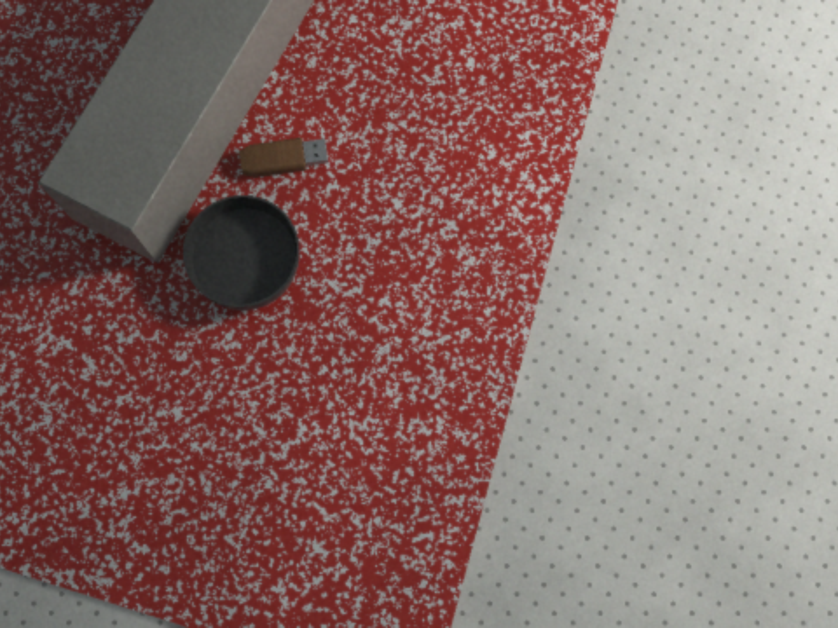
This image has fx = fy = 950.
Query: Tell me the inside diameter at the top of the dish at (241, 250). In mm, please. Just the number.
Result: 55
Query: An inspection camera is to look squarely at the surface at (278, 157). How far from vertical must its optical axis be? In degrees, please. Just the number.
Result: 2
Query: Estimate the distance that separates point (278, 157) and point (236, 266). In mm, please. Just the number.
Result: 60
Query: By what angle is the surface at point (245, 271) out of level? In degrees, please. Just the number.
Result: 0
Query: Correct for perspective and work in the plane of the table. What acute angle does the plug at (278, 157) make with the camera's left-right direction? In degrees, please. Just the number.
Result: 9
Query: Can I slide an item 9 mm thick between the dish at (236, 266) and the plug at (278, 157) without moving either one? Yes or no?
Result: Yes.
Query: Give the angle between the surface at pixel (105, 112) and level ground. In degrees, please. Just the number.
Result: 0
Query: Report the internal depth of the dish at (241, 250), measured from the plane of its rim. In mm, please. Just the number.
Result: 13
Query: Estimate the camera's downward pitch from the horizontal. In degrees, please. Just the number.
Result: 77
